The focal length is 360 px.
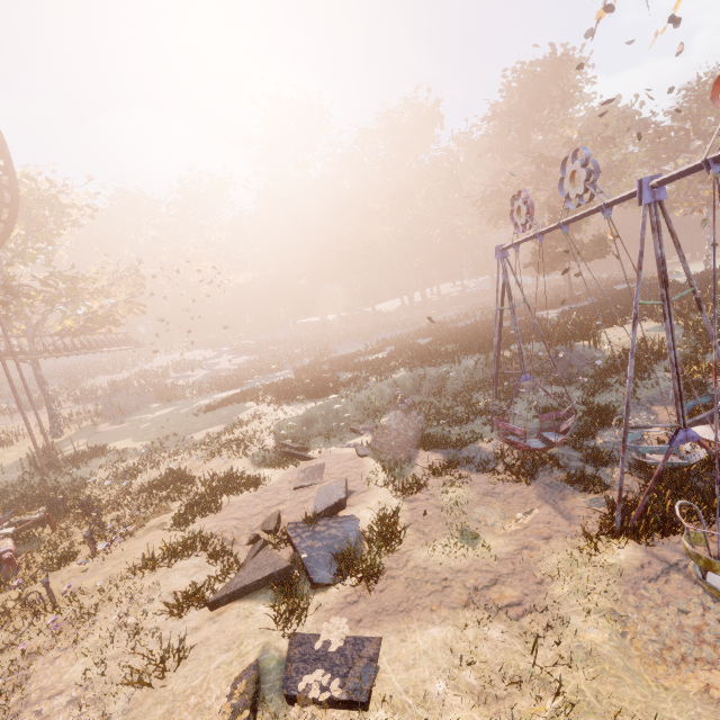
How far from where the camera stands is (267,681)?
5.70 meters

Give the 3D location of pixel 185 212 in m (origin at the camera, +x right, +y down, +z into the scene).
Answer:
(-27.30, -23.09, 56.19)

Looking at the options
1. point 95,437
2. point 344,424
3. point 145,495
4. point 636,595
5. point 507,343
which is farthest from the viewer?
point 95,437

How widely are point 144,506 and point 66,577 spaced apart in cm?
325

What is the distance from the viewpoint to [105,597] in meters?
8.30

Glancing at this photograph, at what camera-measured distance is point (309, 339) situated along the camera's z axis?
2095 inches

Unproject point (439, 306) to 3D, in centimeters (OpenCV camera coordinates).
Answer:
(1738, -1171, 7888)

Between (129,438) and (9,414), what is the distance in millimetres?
21681

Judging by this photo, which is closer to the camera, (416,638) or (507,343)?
(416,638)

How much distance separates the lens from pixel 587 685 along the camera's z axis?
4.60 metres

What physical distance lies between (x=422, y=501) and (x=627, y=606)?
4778 millimetres

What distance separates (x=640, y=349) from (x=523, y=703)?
14972 millimetres

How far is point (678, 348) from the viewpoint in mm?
15125

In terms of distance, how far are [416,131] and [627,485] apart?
66115 millimetres

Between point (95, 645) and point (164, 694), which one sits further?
point (95, 645)

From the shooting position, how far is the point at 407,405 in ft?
59.8

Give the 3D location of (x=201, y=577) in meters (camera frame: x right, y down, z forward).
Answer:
(-3.63, 5.00, 8.27)

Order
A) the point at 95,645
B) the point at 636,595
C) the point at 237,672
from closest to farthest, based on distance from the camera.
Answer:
the point at 636,595, the point at 237,672, the point at 95,645

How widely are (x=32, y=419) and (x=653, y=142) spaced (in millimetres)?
70413

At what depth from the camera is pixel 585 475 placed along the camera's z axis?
9312 mm

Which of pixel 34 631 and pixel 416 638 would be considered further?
pixel 34 631

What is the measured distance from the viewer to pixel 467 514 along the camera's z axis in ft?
28.9

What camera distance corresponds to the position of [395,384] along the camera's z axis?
2097 cm
